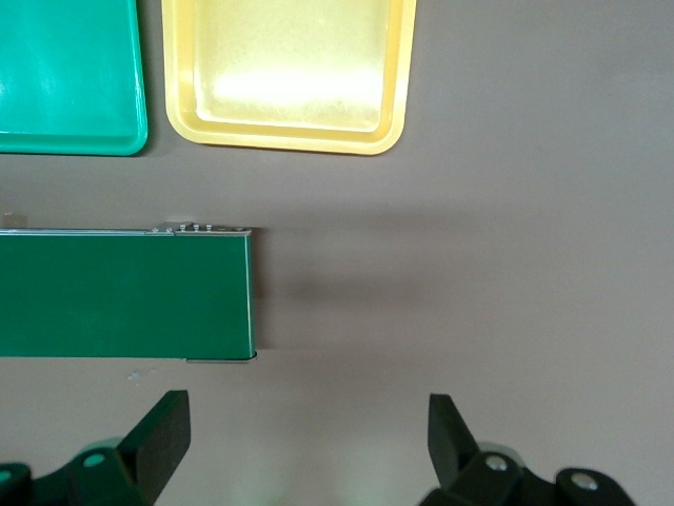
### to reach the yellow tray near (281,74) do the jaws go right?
No.

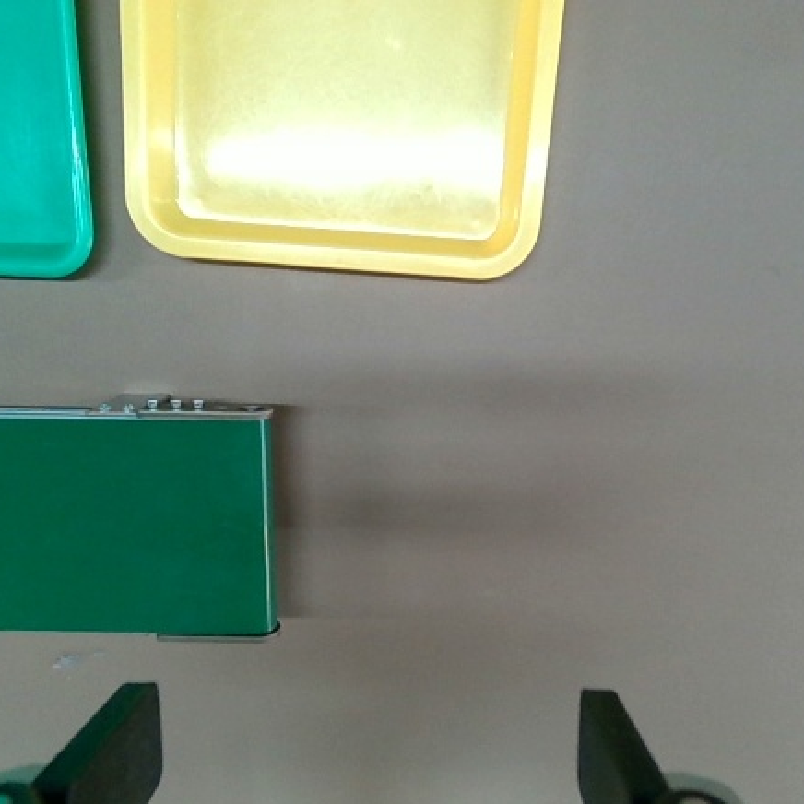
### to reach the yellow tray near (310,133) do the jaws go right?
No.

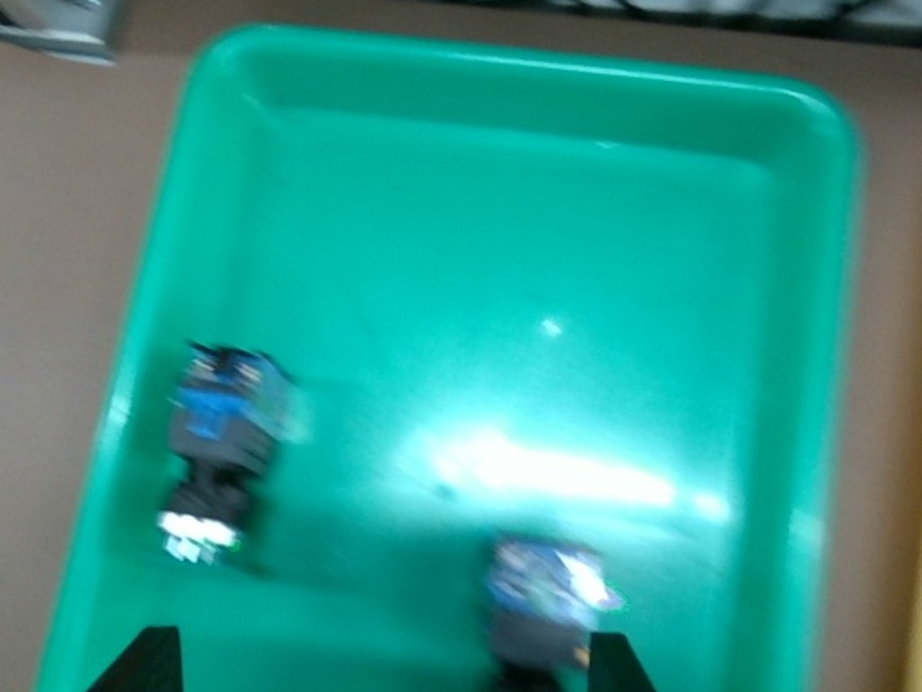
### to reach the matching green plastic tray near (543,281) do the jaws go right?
Yes.

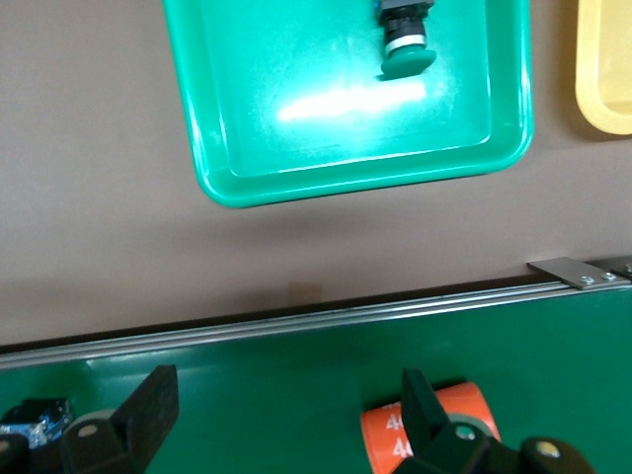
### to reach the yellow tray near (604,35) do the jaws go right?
Yes.

